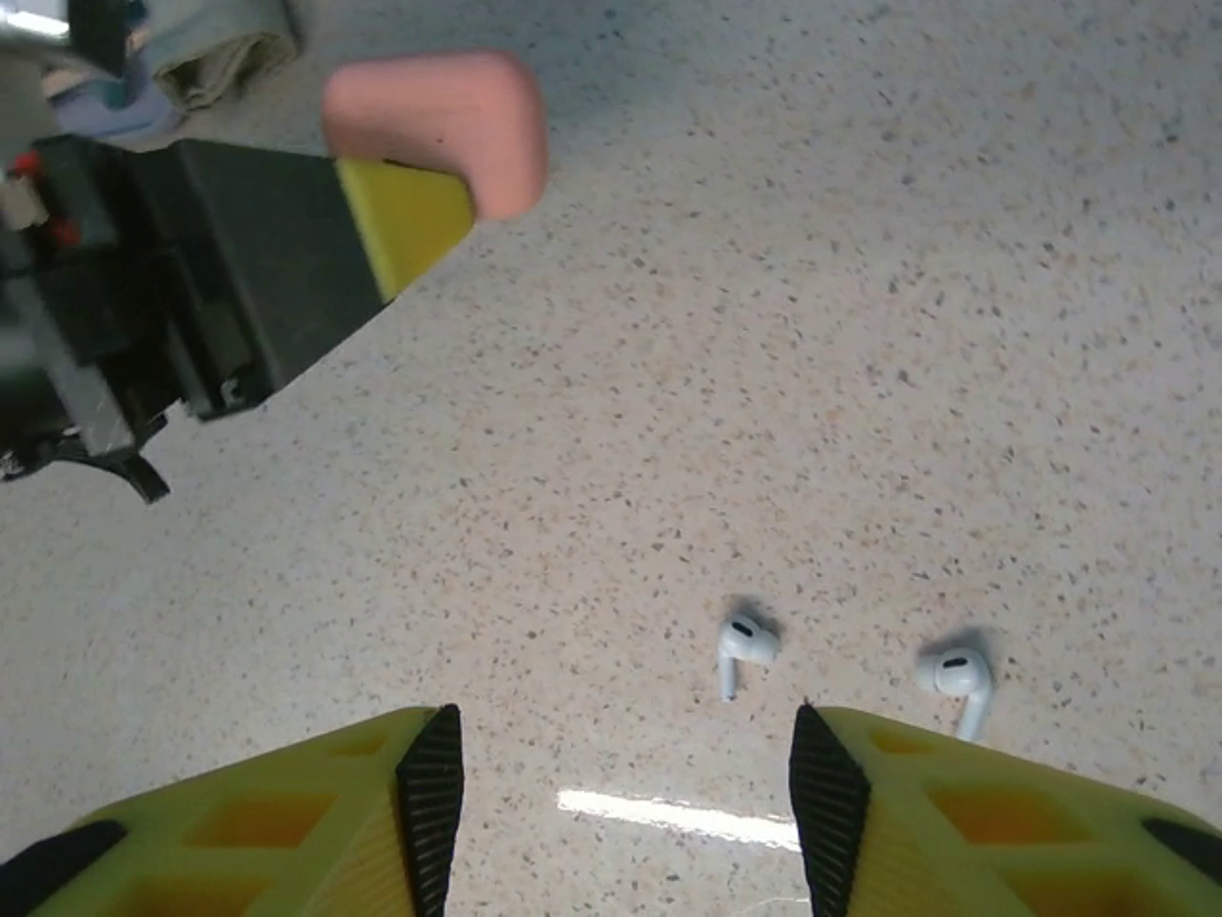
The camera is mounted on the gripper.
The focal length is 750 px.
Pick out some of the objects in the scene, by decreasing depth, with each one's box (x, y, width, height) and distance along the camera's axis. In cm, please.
folded cloth: [53, 55, 130, 88], 43.8 cm
folded cloth: [143, 0, 155, 111], 35.9 cm
white wireless earbud: [718, 611, 61, 90], 26.8 cm
white wireless earbud: [916, 648, 79, 93], 23.6 cm

